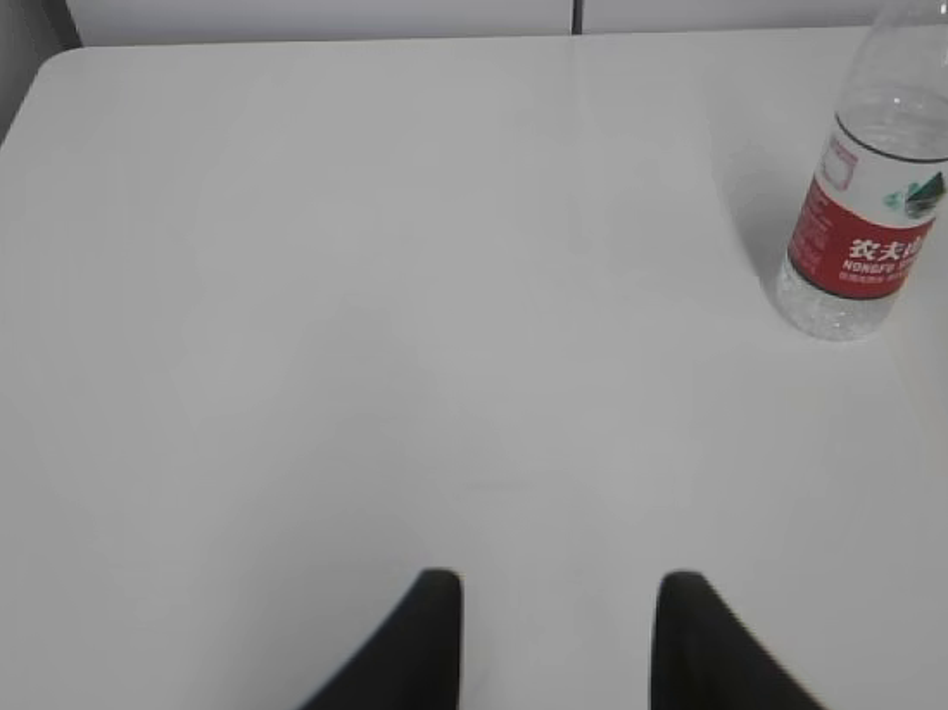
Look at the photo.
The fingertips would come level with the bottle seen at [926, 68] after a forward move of 25.1 cm.
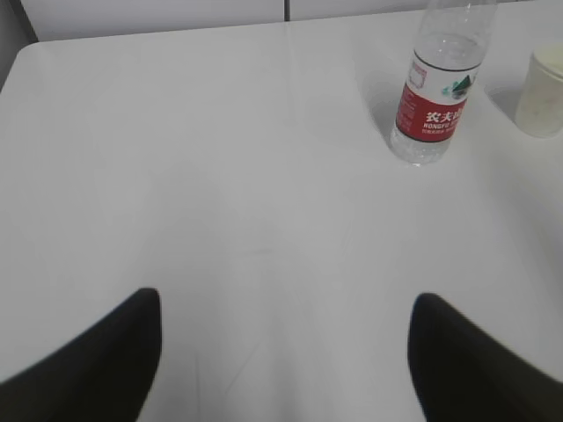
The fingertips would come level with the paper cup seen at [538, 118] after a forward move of 35.3 cm.
